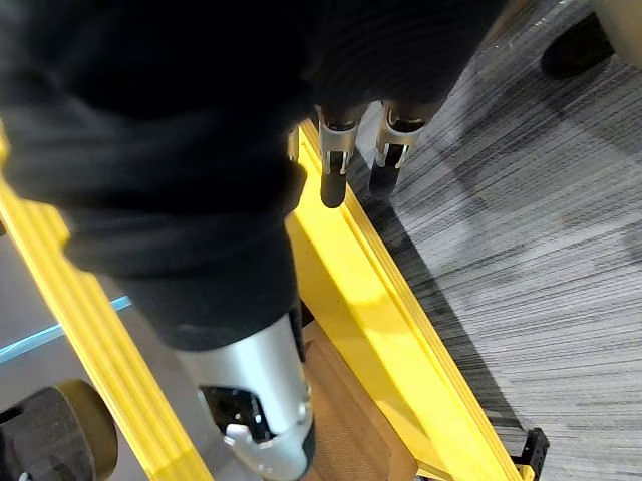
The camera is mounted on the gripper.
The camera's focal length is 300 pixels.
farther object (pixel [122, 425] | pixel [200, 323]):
Pixel [122, 425].
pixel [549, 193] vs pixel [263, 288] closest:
Pixel [263, 288].
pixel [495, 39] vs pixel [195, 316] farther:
Pixel [495, 39].
